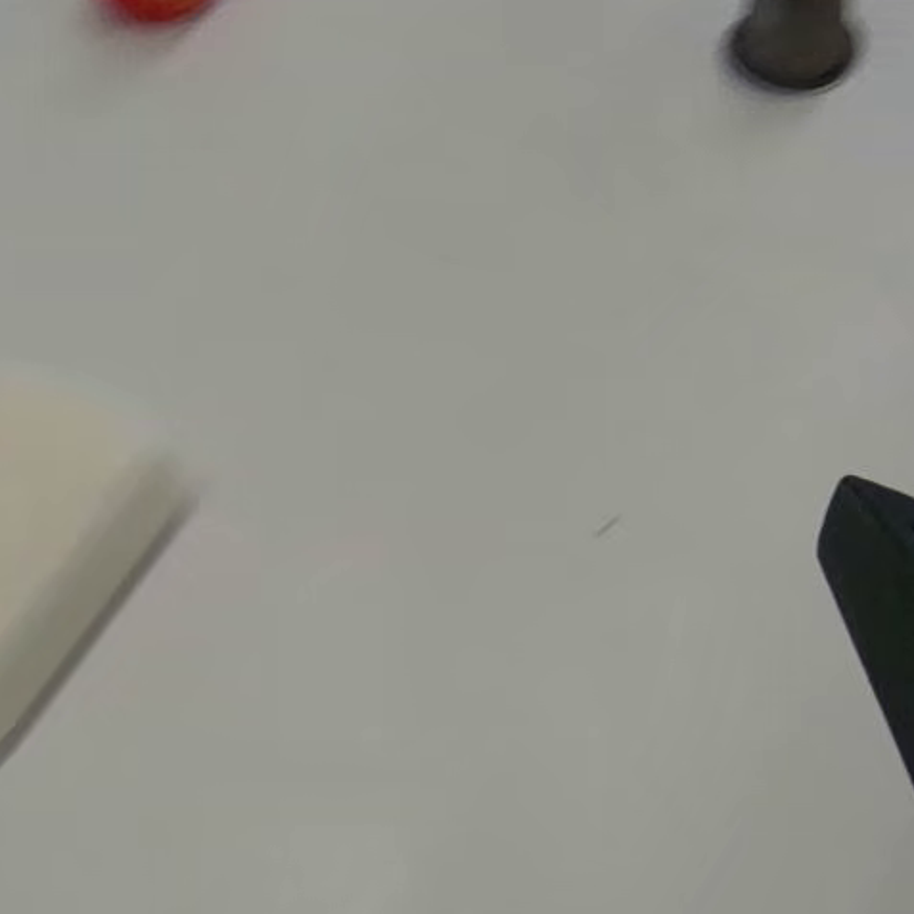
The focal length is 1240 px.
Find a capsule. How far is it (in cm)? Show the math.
Location: (790, 18)
Opposite edges: (731, 26), (851, 10)
Span in pixels = √((851 − 731)² + (26 − 10)²) = 121 px
True span ≈ 3.0 cm
Distance from the camera = focal length × true span ÷ span in pixels = 1240 × 3.0 ÷ 121 = 30.7 cm
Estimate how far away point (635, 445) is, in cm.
29.3
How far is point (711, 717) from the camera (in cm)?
25.9
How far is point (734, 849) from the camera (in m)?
0.245
